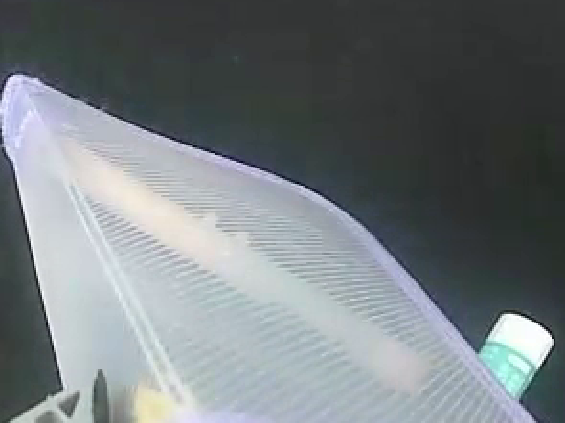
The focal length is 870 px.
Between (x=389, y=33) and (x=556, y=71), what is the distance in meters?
0.068

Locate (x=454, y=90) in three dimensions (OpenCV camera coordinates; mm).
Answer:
(65, -46, 344)

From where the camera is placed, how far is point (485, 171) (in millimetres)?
340

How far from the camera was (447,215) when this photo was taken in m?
0.332

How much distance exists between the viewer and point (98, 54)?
0.316 meters

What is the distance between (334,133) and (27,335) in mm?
134

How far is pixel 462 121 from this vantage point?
1.123 feet

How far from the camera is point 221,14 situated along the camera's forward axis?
33.0 cm

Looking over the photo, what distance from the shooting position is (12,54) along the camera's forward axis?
30.8 centimetres

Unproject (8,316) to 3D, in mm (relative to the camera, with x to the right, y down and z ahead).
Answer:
(-93, 36, 287)

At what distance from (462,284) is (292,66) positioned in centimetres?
10.2

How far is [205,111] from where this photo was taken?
0.320 metres

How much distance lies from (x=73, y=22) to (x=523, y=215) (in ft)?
0.597

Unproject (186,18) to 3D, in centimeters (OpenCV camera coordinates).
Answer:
(-3.6, -7.2, 32.6)

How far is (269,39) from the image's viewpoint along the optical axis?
332 millimetres

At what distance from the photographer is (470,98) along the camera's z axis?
1.133 feet
